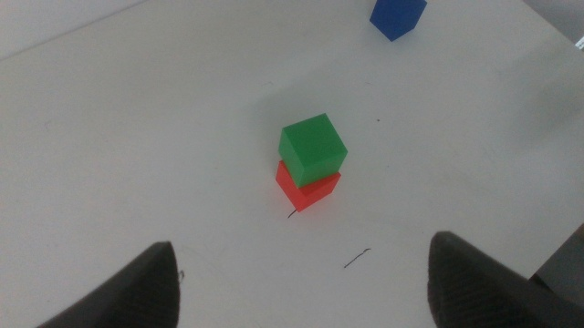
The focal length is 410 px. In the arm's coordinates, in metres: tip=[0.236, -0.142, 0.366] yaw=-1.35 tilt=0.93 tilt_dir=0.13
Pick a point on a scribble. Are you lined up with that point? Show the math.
Scribble: pixel (357, 260)
Spot straight below the gripper: below the image
Error right in the image ≈ 0.098 m
Error up in the image ≈ 0.106 m
Image right, in the arm's axes = (cos(yaw), sin(yaw)) = (cos(-1.35), sin(-1.35)) = (0.219, -0.976)
Image up, in the arm's axes = (-sin(yaw), cos(yaw)) = (0.976, 0.219)
Move = error right · image right + error up · image up = 0.098 · (0.219, -0.976) + 0.106 · (0.976, 0.219) = (0.125, -0.072) m
Goal = tip + move = (0.236, -0.142) + (0.125, -0.072) = (0.361, -0.214) m
Length of the move = √(0.125² + (-0.072)²) = 0.144 m
Lined up (within 0.02 m)? 0.144 ≥ 0.02, so no
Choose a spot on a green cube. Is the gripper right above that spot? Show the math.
Green cube: pixel (313, 148)
Spot straight below the gripper: below the image
Error right in the image ≈ 0.039 m
Error up in the image ≈ 0.182 m
Image right, in the arm's axes = (cos(yaw), sin(yaw)) = (cos(-1.35), sin(-1.35)) = (0.219, -0.976)
Image up, in the arm's axes = (-sin(yaw), cos(yaw)) = (0.976, 0.219)
Move = error right · image right + error up · image up = 0.039 · (0.219, -0.976) + 0.182 · (0.976, 0.219) = (0.186, 0.002) m
Goal = tip + move = (0.236, -0.142) + (0.186, 0.002) = (0.422, -0.140) m
Length of the move = √(0.186² + 0.002²) = 0.186 m
Lined up (within 0.02 m)? 0.186 ≥ 0.02, so no
